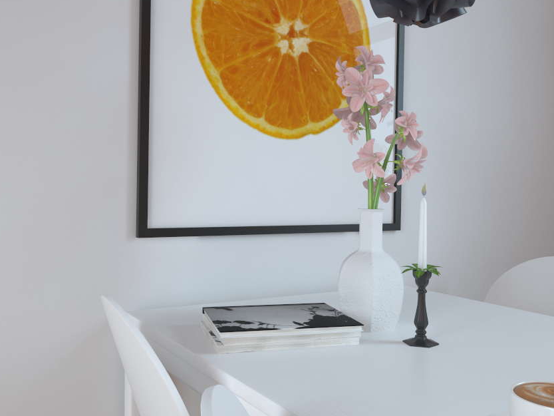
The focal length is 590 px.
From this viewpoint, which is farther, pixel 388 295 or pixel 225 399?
pixel 388 295

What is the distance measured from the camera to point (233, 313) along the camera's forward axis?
1.12 metres

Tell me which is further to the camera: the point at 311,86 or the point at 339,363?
the point at 311,86

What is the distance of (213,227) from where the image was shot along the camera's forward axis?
143 centimetres

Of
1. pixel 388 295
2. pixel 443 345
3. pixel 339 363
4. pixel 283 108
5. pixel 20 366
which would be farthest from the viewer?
pixel 283 108

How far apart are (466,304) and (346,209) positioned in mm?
410

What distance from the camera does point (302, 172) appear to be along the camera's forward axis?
1571 mm

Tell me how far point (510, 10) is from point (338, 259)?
1.09 m

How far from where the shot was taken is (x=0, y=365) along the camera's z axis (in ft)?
3.98

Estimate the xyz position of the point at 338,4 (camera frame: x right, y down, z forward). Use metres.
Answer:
(0.17, -0.56, 1.61)

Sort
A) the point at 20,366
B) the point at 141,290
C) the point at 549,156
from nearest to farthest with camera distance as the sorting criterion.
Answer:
the point at 20,366, the point at 141,290, the point at 549,156

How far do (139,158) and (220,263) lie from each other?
332mm

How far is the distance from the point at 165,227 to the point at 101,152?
0.74ft

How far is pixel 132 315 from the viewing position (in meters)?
1.28

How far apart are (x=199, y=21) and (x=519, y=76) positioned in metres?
1.22

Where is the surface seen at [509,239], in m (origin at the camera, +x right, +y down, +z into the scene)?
(0.81, 0.11, 2.04)

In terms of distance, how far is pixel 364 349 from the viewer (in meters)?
1.03

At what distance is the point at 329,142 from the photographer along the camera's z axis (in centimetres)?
161

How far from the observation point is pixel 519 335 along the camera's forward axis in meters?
1.15

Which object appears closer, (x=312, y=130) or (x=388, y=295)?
(x=388, y=295)

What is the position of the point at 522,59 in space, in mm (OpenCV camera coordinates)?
(861, -520, 2052)

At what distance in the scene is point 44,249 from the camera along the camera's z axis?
4.10 ft

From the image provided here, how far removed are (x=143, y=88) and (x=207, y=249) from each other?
1.35 ft
